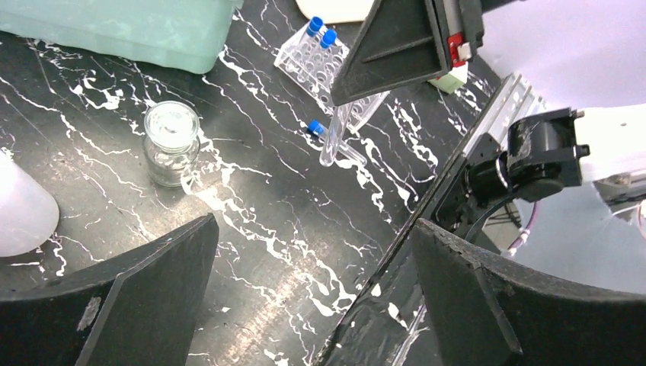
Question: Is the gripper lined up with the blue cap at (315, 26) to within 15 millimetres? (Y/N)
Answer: N.

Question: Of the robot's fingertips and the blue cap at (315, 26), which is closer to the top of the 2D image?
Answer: The blue cap at (315, 26).

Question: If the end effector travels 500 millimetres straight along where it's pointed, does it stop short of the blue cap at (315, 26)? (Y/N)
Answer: N.

